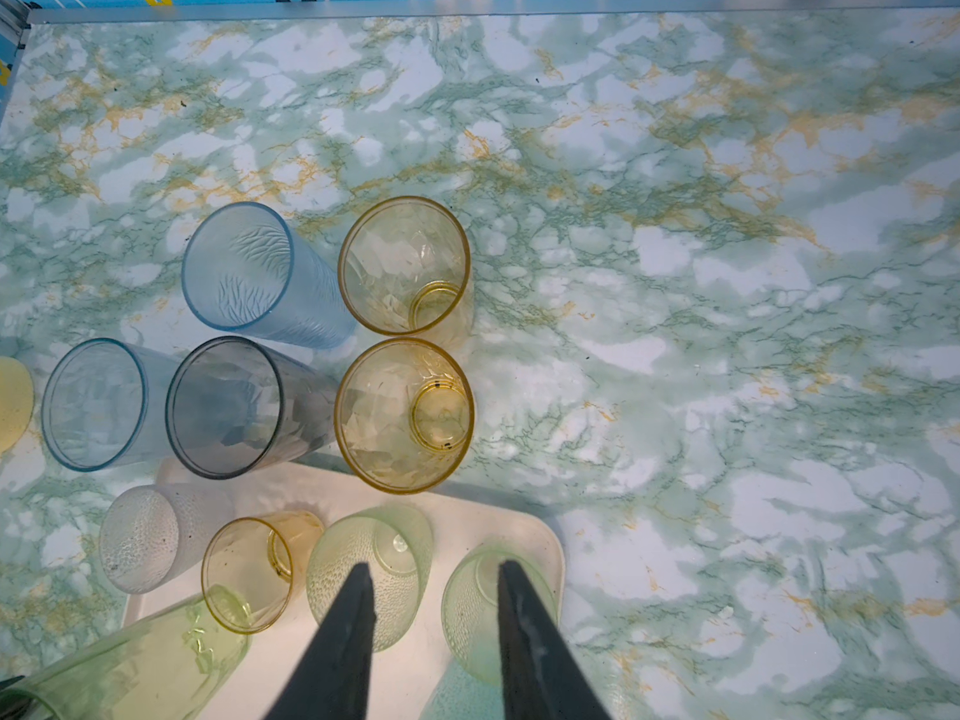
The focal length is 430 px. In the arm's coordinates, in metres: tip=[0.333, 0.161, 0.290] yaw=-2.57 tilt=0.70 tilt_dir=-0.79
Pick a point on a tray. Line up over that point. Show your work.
Tray: at (286, 486)
Where the gripper would land: (485, 477)
Offset right in the picture ≈ -0.183 m
Offset up in the picture ≈ -0.009 m
Picture right, in the arm's axes = (cos(yaw), sin(yaw)) = (cos(-2.57), sin(-2.57)) = (-0.841, -0.541)
Picture up, in the arm's axes = (-sin(yaw), cos(yaw)) = (0.541, -0.841)
Move = offset right * picture right + offset up * picture up = -0.183 * (-0.841, -0.541) + (-0.009) * (0.541, -0.841) = (0.149, 0.107) m
Target = tip + move = (0.333, 0.161) + (0.149, 0.107) = (0.482, 0.268) m
Distance to move = sqrt(0.149^2 + 0.107^2) = 0.183 m
Lined up before the move (within 0.02 m)? 0.183 >= 0.02, so no
